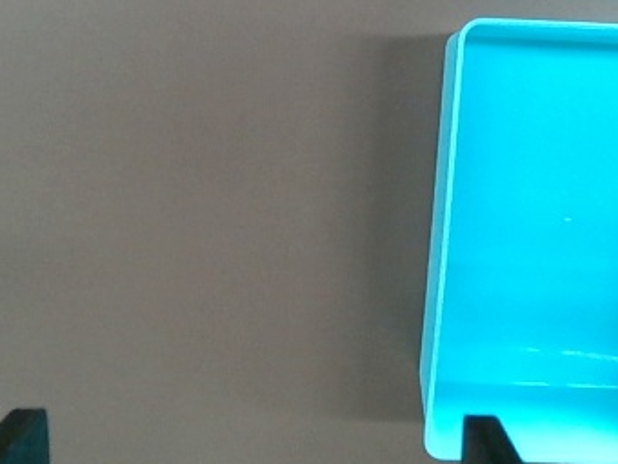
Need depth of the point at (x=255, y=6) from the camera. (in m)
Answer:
About 0.547 metres.
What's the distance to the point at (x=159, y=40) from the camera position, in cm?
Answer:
About 55.6 centimetres.
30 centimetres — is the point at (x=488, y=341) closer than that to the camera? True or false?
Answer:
False.
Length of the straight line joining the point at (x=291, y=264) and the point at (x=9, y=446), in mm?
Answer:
About 473 millimetres.
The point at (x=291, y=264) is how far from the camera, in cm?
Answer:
About 60.6 centimetres.
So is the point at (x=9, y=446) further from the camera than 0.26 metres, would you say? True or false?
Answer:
False.
